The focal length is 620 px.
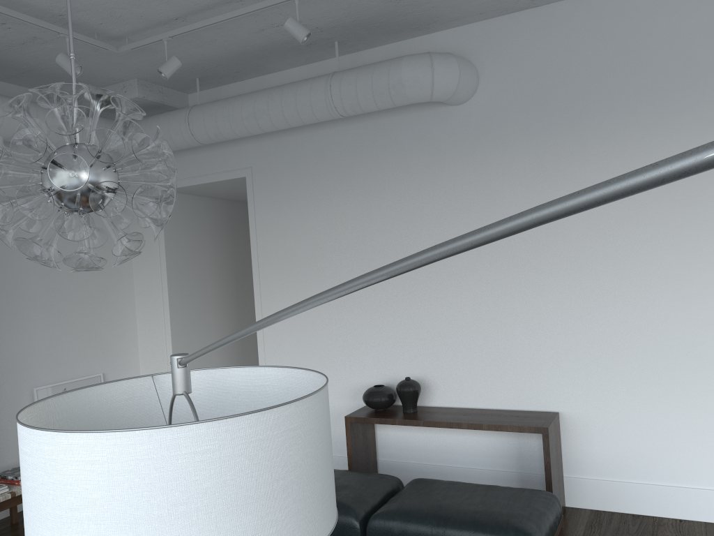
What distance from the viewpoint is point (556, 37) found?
3.94 m

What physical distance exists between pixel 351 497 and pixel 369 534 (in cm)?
24

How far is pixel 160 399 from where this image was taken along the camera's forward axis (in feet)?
3.62

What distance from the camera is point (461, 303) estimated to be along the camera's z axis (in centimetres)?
428

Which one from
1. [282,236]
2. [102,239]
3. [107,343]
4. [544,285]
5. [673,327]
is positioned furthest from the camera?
[107,343]

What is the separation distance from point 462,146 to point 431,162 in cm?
25

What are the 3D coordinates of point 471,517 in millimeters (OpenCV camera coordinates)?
(522, 1133, 2812)

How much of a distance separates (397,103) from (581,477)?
2694 millimetres

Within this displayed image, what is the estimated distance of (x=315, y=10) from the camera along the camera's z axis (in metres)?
3.79

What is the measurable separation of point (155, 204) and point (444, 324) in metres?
2.90

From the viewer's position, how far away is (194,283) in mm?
5834

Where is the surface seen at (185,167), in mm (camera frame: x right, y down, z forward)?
(-1495, -877, 5380)

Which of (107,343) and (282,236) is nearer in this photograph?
(282,236)

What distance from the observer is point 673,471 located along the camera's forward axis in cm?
371

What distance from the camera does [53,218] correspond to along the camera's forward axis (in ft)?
5.72

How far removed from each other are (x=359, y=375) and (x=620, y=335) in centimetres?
186

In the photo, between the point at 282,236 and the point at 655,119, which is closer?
the point at 655,119

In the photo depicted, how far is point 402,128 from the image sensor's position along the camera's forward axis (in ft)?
14.6

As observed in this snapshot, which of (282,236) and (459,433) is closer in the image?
(459,433)

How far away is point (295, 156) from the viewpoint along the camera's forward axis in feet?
15.9

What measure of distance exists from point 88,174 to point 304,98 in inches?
113

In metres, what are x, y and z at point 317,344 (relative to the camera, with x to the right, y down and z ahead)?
(-0.31, 0.60, 4.82)

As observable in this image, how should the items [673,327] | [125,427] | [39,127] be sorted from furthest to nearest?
[673,327], [39,127], [125,427]
